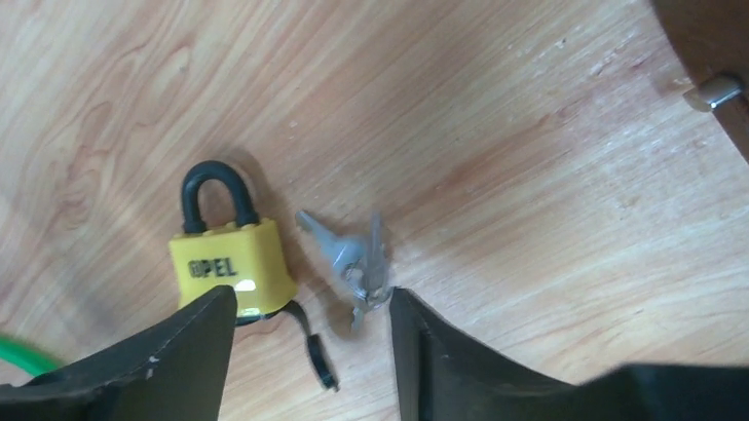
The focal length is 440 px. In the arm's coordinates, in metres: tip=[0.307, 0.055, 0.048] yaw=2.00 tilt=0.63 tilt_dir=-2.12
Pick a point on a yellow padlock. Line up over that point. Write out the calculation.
Yellow padlock: at (230, 256)
Where the gripper would land: (340, 262)
Gap right in the image: about -0.037 m
Gap up in the image: about 0.005 m
Image right, in the arm's axes = (cos(yaw), sin(yaw)) = (cos(2.00), sin(2.00)) = (-0.416, 0.909)
Image up, in the arm's axes = (-sin(yaw), cos(yaw)) = (-0.909, -0.416)
Move = gap right * image right + gap up * image up = -0.037 * (-0.416, 0.909) + 0.005 * (-0.909, -0.416) = (0.011, -0.036) m
Goal = tip + move = (0.307, 0.055) + (0.011, -0.036) = (0.318, 0.019) m
Length of the move = sqrt(0.011^2 + (-0.036)^2) = 0.038 m
Lined up already (within 0.02 m)? 0.038 >= 0.02, so no
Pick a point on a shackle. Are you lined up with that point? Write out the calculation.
Shackle: at (212, 169)
Where the gripper would land: (340, 262)
Gap right in the image: about -0.052 m
Gap up in the image: about 0.035 m
Image right, in the arm's axes = (cos(yaw), sin(yaw)) = (cos(2.00), sin(2.00)) = (-0.416, 0.909)
Image up, in the arm's axes = (-sin(yaw), cos(yaw)) = (-0.909, -0.416)
Move = gap right * image right + gap up * image up = -0.052 * (-0.416, 0.909) + 0.035 * (-0.909, -0.416) = (-0.010, -0.062) m
Goal = tip + move = (0.307, 0.055) + (-0.010, -0.062) = (0.297, -0.007) m
Length of the move = sqrt((-0.010)^2 + (-0.062)^2) = 0.063 m
Lined up (within 0.02 m)? 0.063 >= 0.02, so no
